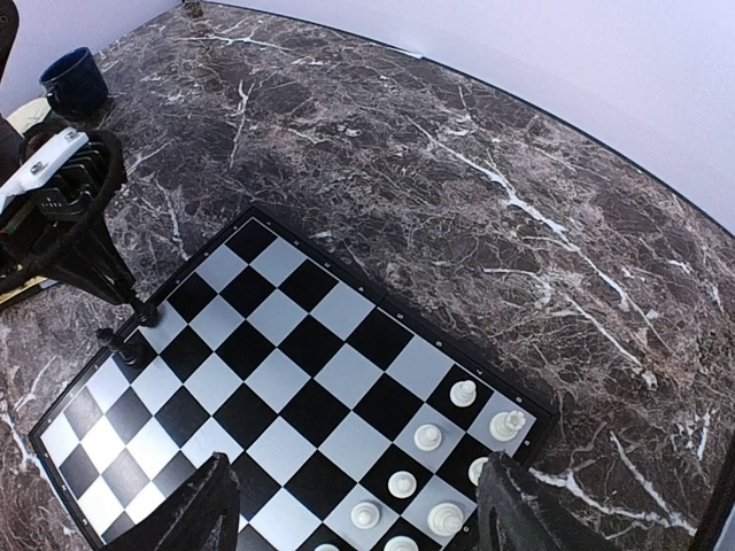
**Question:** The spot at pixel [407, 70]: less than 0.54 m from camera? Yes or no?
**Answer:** yes

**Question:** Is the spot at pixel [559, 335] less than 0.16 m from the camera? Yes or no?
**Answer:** no

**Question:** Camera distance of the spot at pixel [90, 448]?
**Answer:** 0.218 m

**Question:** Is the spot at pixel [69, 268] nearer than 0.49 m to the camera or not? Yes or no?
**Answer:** yes

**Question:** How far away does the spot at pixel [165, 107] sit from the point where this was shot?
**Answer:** 0.439 m

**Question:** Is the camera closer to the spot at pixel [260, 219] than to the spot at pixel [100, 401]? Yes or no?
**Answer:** no

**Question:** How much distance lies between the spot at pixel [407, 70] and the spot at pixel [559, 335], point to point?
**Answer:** 0.352 m

